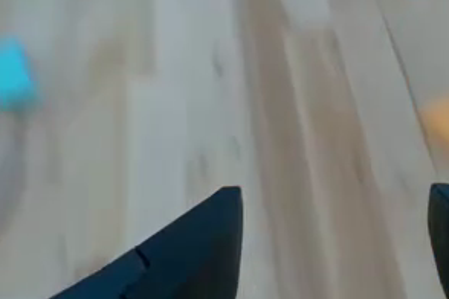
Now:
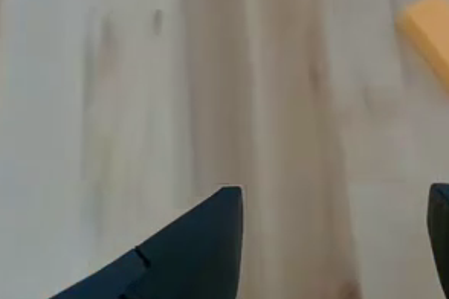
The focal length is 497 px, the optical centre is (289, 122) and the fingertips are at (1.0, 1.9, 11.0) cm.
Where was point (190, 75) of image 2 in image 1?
[263, 183]
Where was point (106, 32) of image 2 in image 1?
[201, 161]
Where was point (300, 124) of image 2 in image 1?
[352, 210]
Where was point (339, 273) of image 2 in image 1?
out of view
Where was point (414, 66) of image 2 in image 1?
[442, 156]
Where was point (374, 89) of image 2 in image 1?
[408, 176]
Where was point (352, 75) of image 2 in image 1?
[389, 167]
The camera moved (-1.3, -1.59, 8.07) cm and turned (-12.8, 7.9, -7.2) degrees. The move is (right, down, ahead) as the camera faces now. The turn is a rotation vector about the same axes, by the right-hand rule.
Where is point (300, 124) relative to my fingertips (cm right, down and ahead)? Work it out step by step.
Same point in image 1: (352, 210)
Lens distortion: small
Without the rotation = (352, 210) rotated by (12.8, -7.9, 7.2) degrees = (278, 101)
Parallax in y = 101 - 124 = -23 px
Pixels from centre = 101 - 122 = -21 px
Depth = (focal length * move down - pixels from centre * move ahead) / parallax = (497 * (-1.59) - (-21) * 8.07) / (-23) = (-790.23 - (-169.47)) / (-23) = -620.76 / (-23) = 27.0 cm
Right of the camera = (x - centre x) * depth / focal length = (300 - 289) * 27.0 / 497 = 0.6 cm
Down from the camera = (y - centre y) * depth / focal length = (124 - 122) * 27.0 / 497 = 0.1 cm
From the fingertips = (right, down, depth) - fingertips = (0.6, 0.1, 27.0) - (1.0, 1.9, 11.0) = (-0.4, -1.8, 16.0) cm
Between the fingers? no
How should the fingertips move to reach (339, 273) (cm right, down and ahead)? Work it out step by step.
Same point in image 1: out of view, so can't triangulate
Depth ≈ 24.3 cm
Right of the camera = (x - centre x) * depth / focal length = (339 - 289) * 24.3 / 497 = 2.4 cm
Down from the camera = (y - centre y) * depth / focal length = (273 - 122) * 24.3 / 497 = 7.4 cm
From the fingertips = (right, down, depth) - fingertips = (2.4, 7.4, 24.3) - (1.0, 1.9, 11.0) = (1.4, 5.5, 13.3) cm
Between the fingers? no
